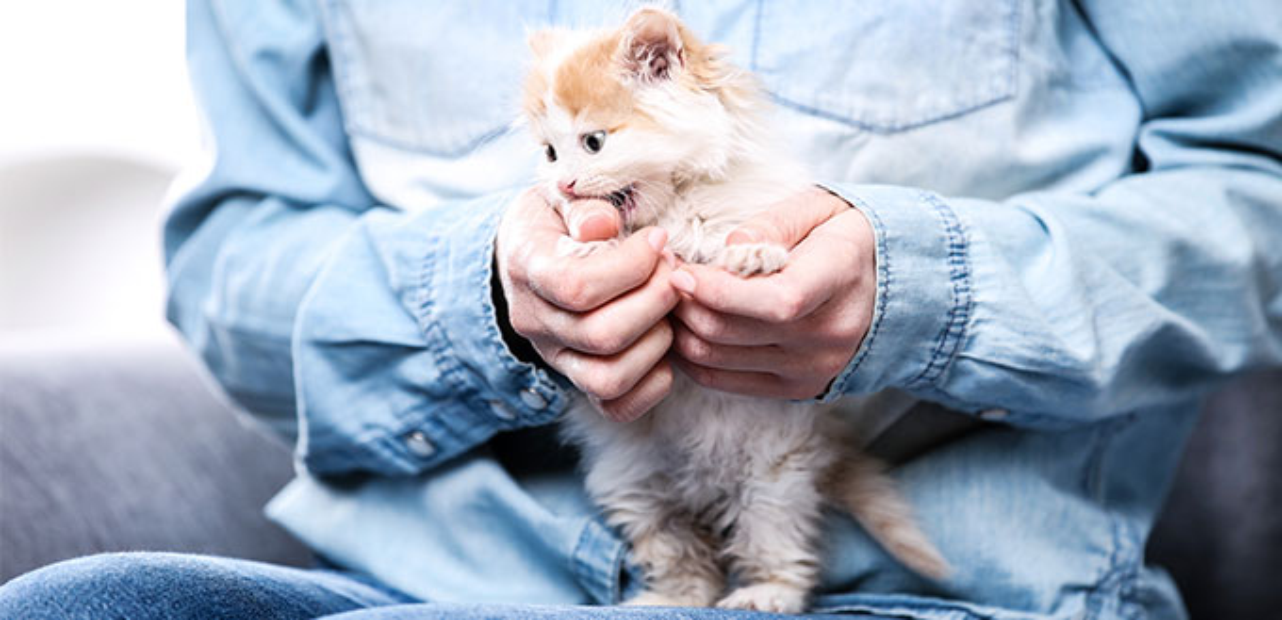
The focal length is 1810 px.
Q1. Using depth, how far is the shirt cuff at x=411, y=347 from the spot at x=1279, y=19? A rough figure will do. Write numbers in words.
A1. Three hundred thirty-nine millimetres

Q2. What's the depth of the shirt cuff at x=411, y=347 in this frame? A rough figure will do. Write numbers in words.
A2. Six hundred forty-six millimetres

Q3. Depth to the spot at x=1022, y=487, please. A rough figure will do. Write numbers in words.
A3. Six hundred fifty-six millimetres

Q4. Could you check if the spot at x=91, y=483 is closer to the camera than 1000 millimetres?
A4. Yes

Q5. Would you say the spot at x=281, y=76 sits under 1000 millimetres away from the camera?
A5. Yes

